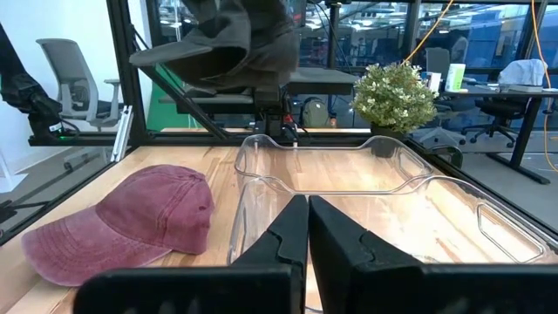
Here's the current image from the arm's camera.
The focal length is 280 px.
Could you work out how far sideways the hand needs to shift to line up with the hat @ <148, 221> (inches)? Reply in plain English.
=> The side offset from the fingertips to the hat @ <148, 221> works out to 7.2 inches left.
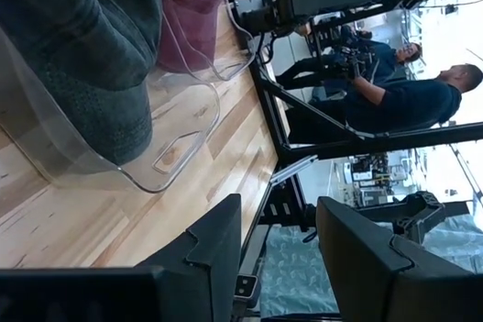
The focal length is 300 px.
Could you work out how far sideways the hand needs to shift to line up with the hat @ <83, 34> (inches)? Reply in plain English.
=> The side offset from the fingertips to the hat @ <83, 34> works out to 4.9 inches left.
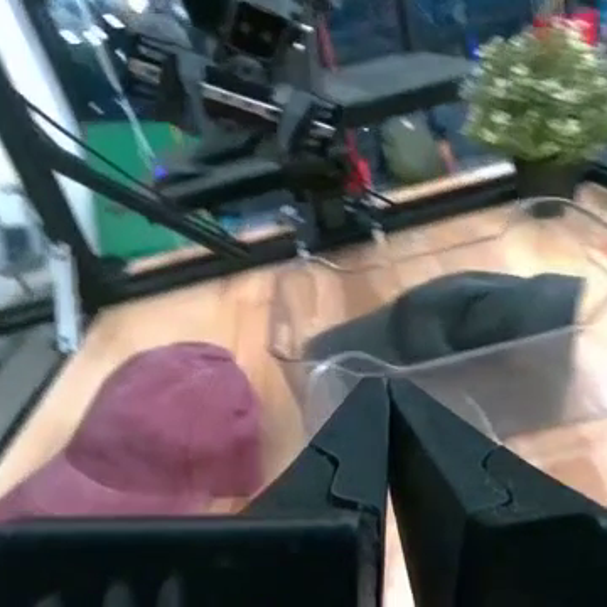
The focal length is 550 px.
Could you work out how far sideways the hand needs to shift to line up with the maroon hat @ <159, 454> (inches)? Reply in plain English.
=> The side offset from the fingertips to the maroon hat @ <159, 454> works out to 5.6 inches left.
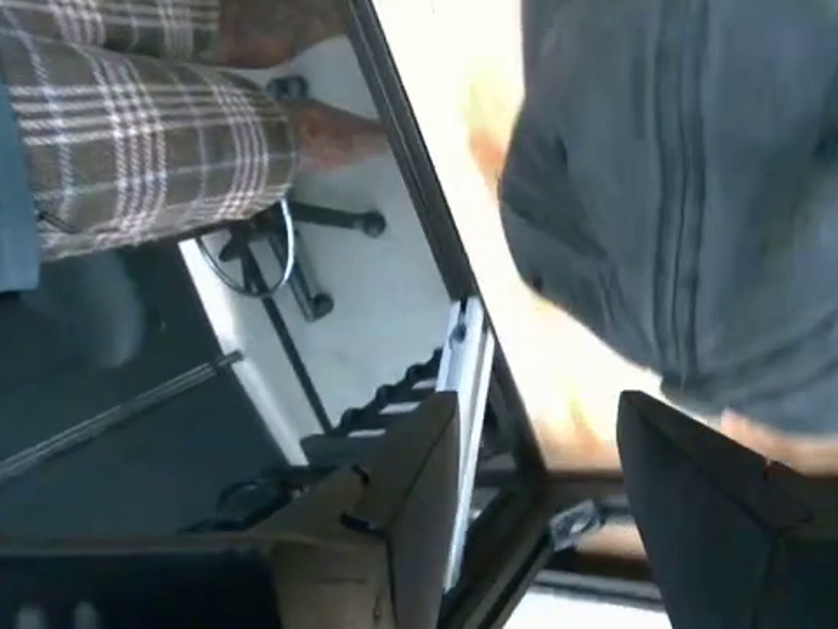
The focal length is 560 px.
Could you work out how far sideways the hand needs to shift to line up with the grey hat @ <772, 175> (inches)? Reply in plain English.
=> The side offset from the fingertips to the grey hat @ <772, 175> works out to 2.0 inches right.
